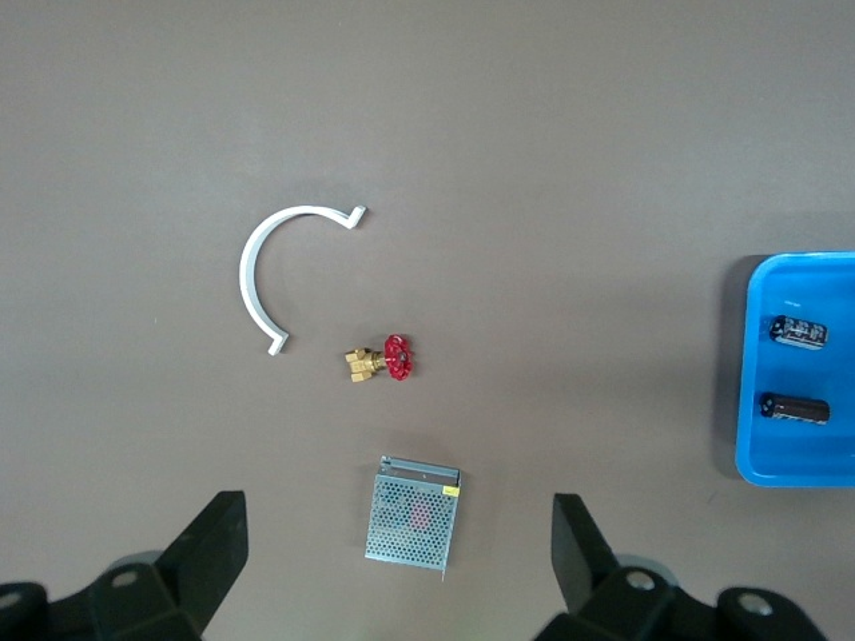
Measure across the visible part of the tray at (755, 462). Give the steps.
Physical size ≈ 26.5 cm
Edges: (794, 253), (794, 486)
Size in pixels = 486 - 253 = 233 px
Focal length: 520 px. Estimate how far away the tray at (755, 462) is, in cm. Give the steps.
Distance = focal length · physical size / size in pixels = 520 · 26.5 / 233 = 59.1 cm
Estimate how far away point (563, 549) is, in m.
0.139
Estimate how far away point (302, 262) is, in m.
0.604
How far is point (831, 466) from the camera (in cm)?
59.2
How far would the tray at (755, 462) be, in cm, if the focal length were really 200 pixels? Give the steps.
Distance = focal length · physical size / size in pixels = 200 · 26.5 / 233 = 22.7 cm
